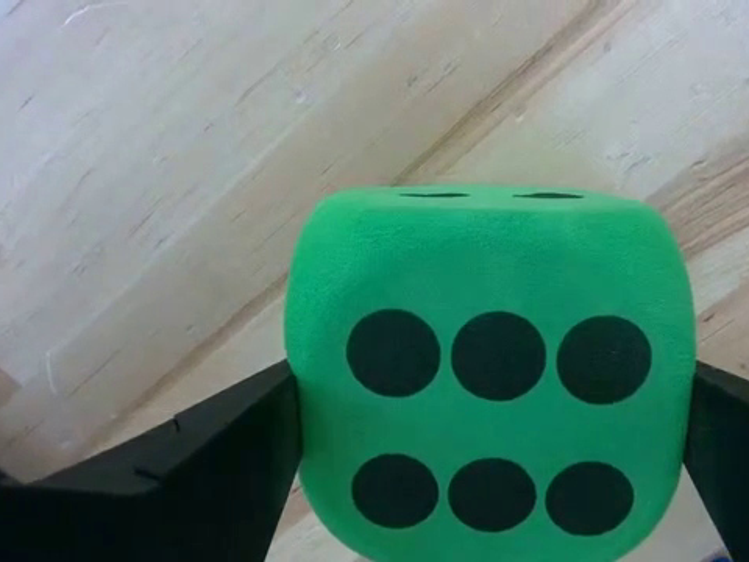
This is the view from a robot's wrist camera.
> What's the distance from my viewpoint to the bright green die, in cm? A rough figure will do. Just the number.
9
